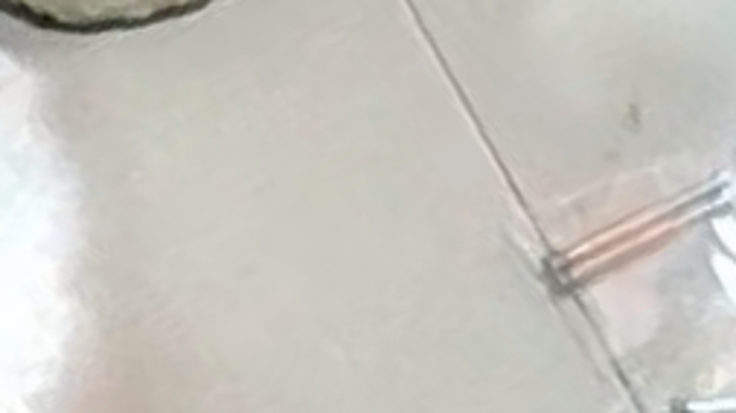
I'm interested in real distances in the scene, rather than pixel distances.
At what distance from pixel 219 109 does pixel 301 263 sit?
53 millimetres

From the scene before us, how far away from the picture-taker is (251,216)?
0.491 meters

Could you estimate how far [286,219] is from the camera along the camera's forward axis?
19.34 inches

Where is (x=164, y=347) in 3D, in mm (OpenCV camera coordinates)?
(-52, 36, 465)

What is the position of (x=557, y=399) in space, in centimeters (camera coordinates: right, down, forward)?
(4.8, 4.9, 45.7)

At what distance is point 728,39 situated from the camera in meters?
0.598

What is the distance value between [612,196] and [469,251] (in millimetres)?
43

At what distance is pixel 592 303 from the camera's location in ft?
1.522

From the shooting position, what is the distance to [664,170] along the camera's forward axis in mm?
499

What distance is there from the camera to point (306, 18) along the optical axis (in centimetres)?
53.0

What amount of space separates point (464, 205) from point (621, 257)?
0.047 m

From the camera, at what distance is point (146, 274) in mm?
477

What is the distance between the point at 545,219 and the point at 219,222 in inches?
3.46

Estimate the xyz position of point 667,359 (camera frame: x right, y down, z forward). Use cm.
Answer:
(7.6, 3.9, 45.5)

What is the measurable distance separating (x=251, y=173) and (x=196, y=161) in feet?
0.050

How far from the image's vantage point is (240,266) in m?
0.482

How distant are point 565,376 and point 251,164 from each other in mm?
106

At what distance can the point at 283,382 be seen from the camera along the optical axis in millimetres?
464
